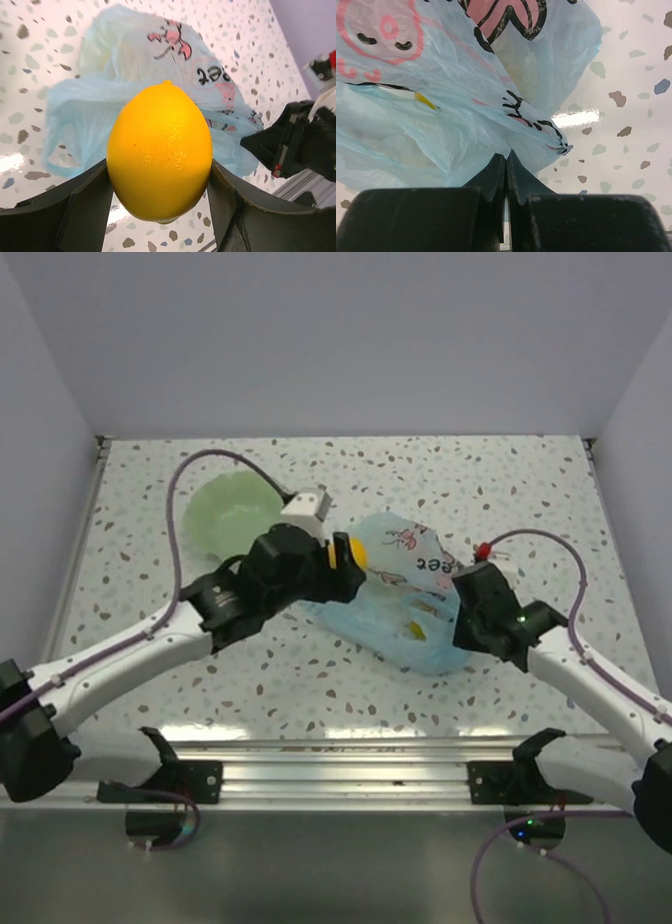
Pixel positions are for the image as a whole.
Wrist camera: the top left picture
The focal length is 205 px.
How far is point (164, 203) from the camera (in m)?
0.108
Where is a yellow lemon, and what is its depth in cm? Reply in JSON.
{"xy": [160, 150], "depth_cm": 10.8}
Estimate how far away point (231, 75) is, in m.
0.472
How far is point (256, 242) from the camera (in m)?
0.062
